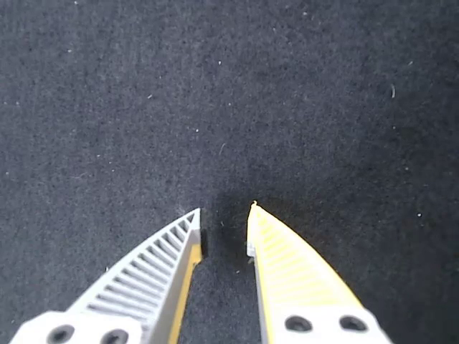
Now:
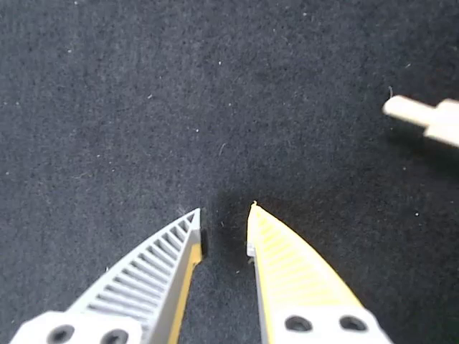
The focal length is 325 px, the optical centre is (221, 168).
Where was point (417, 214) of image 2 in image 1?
[419, 215]
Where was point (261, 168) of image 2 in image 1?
[261, 168]
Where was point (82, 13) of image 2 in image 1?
[82, 13]
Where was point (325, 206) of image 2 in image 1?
[326, 206]
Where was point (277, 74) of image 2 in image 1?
[277, 74]
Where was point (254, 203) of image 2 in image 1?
[255, 203]
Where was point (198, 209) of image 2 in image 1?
[198, 209]
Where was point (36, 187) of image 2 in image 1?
[36, 187]
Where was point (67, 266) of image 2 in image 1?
[67, 266]
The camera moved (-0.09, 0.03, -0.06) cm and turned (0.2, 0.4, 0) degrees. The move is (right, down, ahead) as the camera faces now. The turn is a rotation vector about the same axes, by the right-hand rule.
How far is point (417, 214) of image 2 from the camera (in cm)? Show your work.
Match in image 1: (419, 215)
Lens distortion: small
With the camera's turn undone = (419, 215) rotated by (-0.2, -0.4, 0) degrees = (416, 216)
Shift in y = 216 − 214 = 2 px, too small to triangulate
Depth by eye ≈ 12.5 cm
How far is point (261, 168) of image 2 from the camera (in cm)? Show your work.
Match in image 1: (261, 168)
Lens distortion: small
With the camera's turn undone = (261, 168) rotated by (-0.2, -0.4, 0) degrees = (259, 169)
Shift in x = 259 − 261 = -2 px, too small to triangulate
Depth by eye ≈ 13.3 cm
